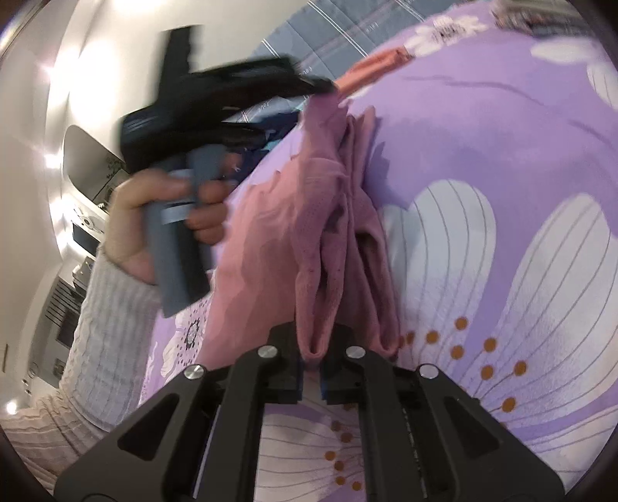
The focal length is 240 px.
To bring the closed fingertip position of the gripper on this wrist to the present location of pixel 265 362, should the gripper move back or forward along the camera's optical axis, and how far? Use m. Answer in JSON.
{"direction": "back", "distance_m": 0.056}

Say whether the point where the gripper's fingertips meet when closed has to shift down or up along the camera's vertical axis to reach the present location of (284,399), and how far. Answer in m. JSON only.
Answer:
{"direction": "down", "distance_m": 0.018}

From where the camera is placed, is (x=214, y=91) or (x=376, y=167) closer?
(x=214, y=91)

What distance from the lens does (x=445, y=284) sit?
102 millimetres

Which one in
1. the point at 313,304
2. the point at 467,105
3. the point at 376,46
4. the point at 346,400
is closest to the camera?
the point at 346,400

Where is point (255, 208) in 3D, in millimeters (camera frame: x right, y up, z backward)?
(-74, 48, -310)

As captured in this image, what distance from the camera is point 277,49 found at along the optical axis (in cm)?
83.5

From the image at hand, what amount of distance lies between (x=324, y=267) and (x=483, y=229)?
0.09 meters

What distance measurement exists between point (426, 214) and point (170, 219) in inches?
6.29

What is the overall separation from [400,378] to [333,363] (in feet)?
0.08

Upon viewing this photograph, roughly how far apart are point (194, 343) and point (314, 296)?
25.5 centimetres

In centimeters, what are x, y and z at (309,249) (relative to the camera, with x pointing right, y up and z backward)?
(0.0, -0.3, -11.7)

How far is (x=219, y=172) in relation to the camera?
0.481ft

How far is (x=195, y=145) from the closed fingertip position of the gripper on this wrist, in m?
0.13

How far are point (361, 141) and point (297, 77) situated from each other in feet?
0.31

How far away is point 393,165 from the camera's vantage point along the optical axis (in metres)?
0.17

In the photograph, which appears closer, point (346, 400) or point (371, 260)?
point (346, 400)

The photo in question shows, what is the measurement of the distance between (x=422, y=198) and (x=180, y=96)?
0.16 m

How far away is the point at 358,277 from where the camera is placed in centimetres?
12.3

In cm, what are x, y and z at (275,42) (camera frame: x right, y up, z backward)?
(-16.3, 96.8, -82.2)

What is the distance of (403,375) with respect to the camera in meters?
0.07

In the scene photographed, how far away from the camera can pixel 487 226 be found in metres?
0.10

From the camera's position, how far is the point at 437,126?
14.6 cm

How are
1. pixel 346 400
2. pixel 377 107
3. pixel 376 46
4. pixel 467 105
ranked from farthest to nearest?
pixel 376 46, pixel 377 107, pixel 467 105, pixel 346 400

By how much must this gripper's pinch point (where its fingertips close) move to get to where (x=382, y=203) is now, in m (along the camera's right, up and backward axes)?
(0.049, 0.064, -0.027)

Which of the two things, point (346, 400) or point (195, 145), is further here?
point (195, 145)

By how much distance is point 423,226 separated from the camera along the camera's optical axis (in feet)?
0.41
